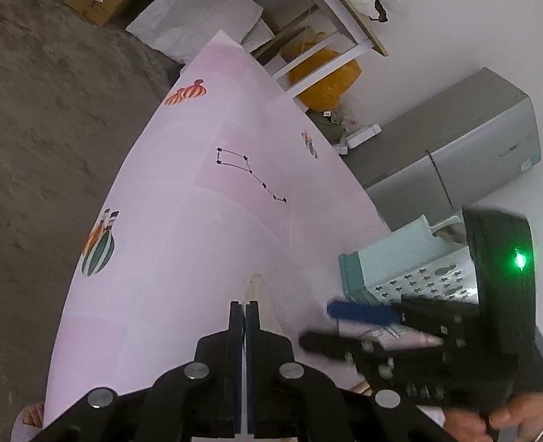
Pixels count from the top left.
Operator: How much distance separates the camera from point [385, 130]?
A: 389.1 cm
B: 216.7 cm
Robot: B
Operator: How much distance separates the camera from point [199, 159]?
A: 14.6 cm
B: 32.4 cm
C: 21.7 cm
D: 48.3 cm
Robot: C
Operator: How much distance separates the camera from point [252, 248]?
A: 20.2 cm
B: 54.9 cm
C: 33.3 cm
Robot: A
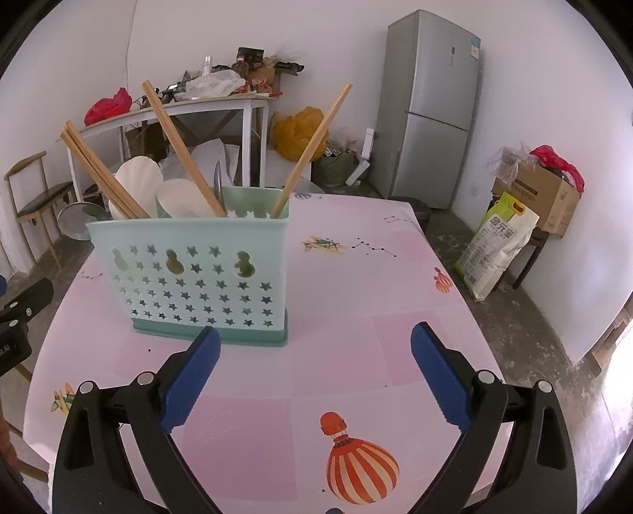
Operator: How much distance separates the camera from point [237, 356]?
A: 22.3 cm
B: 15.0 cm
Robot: A
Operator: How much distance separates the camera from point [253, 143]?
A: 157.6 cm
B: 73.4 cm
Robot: A
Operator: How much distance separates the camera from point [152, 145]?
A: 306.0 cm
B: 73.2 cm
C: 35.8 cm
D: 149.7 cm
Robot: D
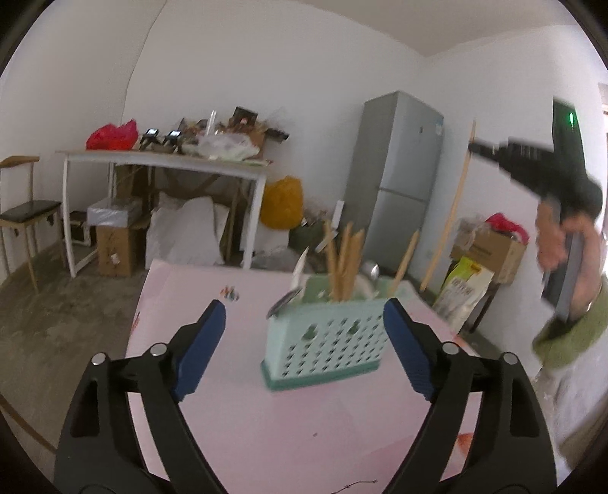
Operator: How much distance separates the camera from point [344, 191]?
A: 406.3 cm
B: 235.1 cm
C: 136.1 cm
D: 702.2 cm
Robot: B
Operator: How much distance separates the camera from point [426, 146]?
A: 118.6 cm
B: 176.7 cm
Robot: B
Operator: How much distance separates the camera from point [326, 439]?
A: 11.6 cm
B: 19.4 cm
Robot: B
